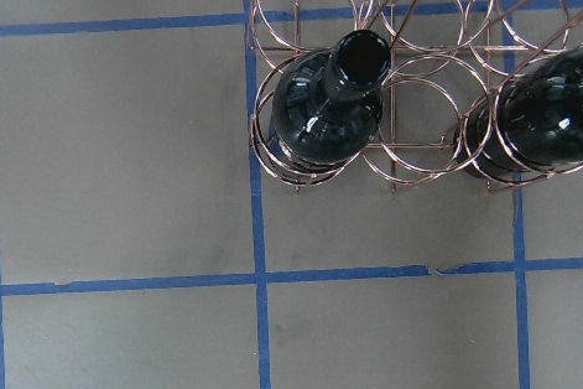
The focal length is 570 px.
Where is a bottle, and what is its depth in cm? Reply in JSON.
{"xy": [326, 117], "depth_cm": 33.8}
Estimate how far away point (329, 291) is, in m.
0.524
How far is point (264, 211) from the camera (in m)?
0.523
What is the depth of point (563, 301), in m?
0.522
